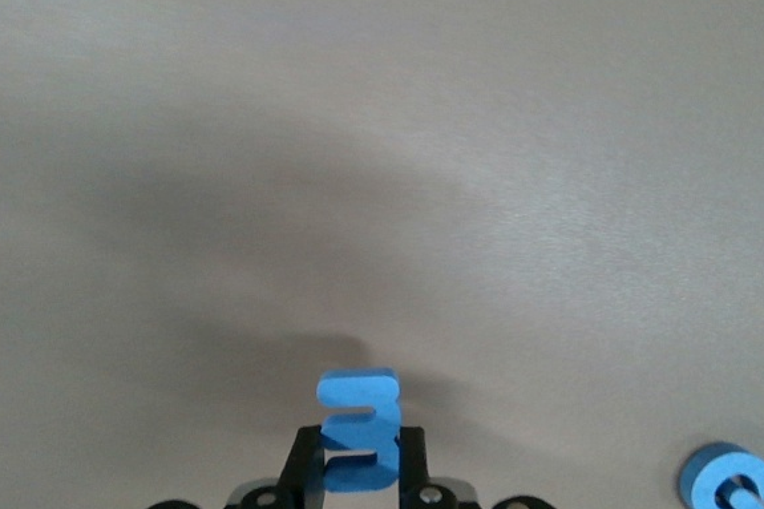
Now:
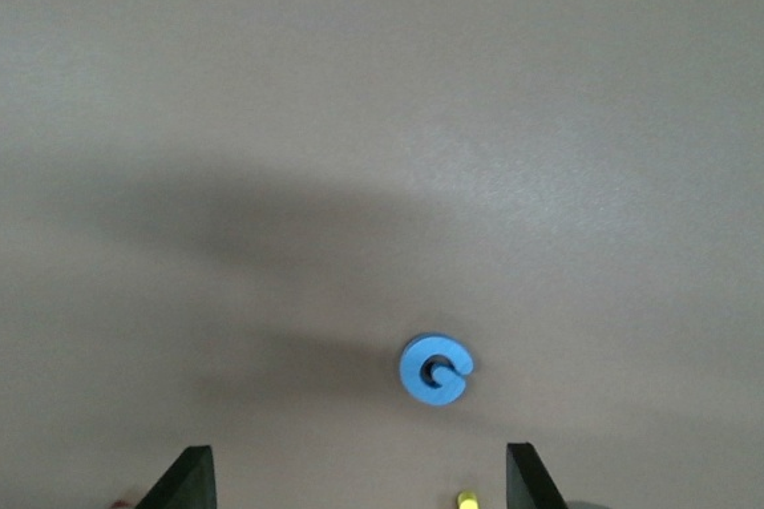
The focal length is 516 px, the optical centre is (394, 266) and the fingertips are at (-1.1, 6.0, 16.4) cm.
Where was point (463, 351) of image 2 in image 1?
out of view
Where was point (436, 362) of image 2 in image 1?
[734, 484]
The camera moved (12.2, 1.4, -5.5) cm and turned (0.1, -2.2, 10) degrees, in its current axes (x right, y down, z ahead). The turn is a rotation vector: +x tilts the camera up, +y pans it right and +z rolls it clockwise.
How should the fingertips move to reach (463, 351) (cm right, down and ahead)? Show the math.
In image 1: out of view, so can't triangulate
Depth ≈ 23.1 cm
Right of the camera = (x - centre x) × depth / focal length = (463 - 394) × 23.1 / 516 = 3.1 cm
Down from the camera = (y - centre y) × depth / focal length = (351 - 266) × 23.1 / 516 = 3.8 cm
Offset = (right, down, depth) - fingertips = (3.1, 3.8, 23.1) - (-1.1, 6.0, 16.4) = (4.2, -2.2, 6.7) cm
Would the fingertips close on that exact spot? no
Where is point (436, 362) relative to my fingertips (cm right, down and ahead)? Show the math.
In image 1: (734, 484)
Lens distortion: small
Without the rotation = (734, 484) rotated by (-0.1, 2.2, -10) degrees = (797, 425)
Disparity in x = 797 - 436 = 361 px
Pixels from centre = 797 - 394 = 403 px
Depth = (focal length × move right - pixels from centre × move ahead) / disparity = (516 × 12.2 - 403 × (-5.5)) / 361 = (6295.2 - (-2216.5)) / 361 = 8511.7 / 361 = 23.6 cm
Right of the camera = (x - centre x) × depth / focal length = (436 - 394) × 23.6 / 516 = 1.9 cm
Down from the camera = (y - centre y) × depth / focal length = (362 - 266) × 23.6 / 516 = 4.4 cm
Offset = (right, down, depth) - fingertips = (1.9, 4.4, 23.6) - (-1.1, 6.0, 16.4) = (3.0, -1.6, 7.2) cm
Would the fingertips close on that exact spot? no
